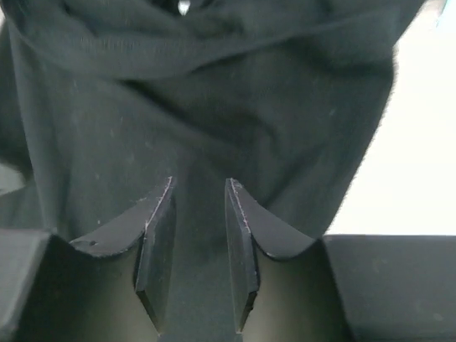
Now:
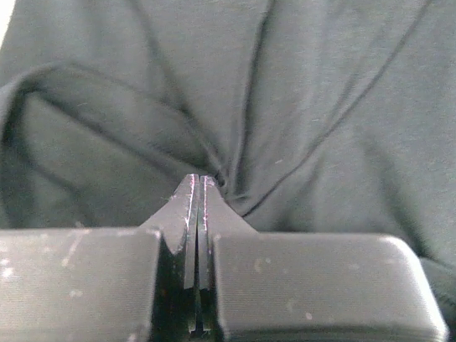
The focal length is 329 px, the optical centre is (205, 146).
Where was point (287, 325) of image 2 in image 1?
on the gripper
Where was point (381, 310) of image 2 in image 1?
on the gripper
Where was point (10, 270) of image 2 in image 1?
on the gripper
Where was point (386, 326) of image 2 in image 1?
on the gripper
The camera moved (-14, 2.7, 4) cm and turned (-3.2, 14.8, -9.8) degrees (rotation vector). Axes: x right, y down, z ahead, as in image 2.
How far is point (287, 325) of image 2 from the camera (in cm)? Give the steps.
Same point in image 1: it moves with the camera, so can't triangulate
Depth by eye: about 2.9 cm
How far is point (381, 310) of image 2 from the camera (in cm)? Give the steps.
Same point in image 1: it moves with the camera, so can't triangulate
Depth by eye: about 3.0 cm
